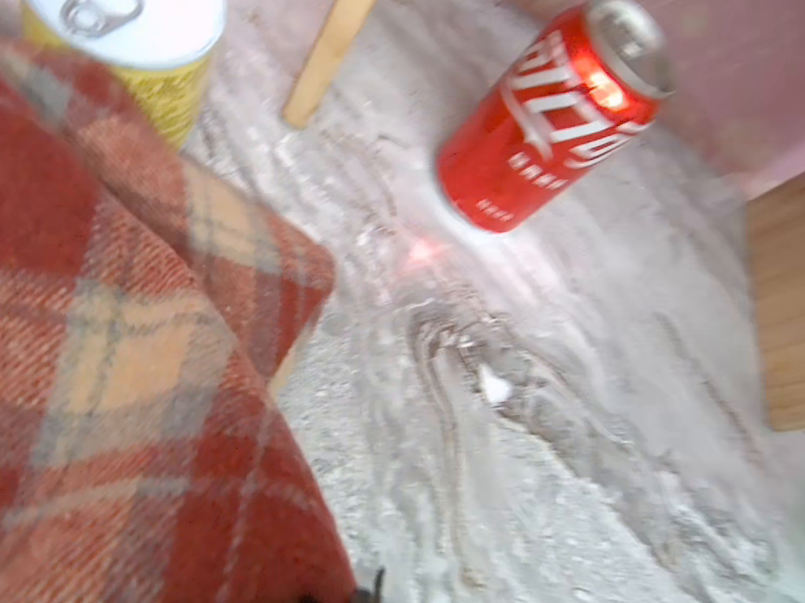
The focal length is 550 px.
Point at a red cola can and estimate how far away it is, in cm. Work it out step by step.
Position in the image: (584, 90)
Edge pixels: (510, 68), (601, 159)
Size in the image = √((601 - 510)² + (159 - 68)²) = 129 px
Actual size ≈ 6.0 cm
Distance from the camera = focal length · actual size / size in the image = 550 · 6.0 / 129 = 25.6 cm
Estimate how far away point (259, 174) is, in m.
0.277
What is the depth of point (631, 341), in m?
0.354
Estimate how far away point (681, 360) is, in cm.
36.8
